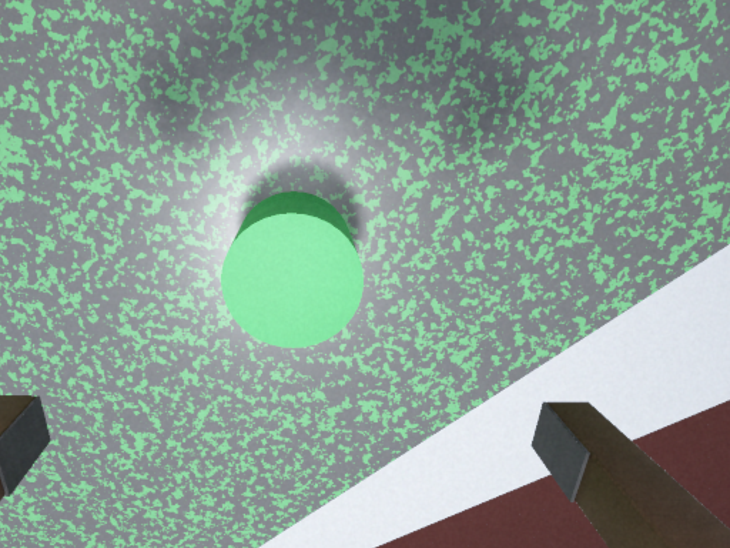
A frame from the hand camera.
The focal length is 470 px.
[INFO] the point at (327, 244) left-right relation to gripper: Right.
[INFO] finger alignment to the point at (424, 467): Right: 7 centimetres; down: 13 centimetres.
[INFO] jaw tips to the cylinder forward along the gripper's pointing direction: 9 centimetres.
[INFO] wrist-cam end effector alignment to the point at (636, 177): Right: 15 centimetres; up: 3 centimetres.
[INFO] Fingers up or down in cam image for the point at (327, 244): Up.
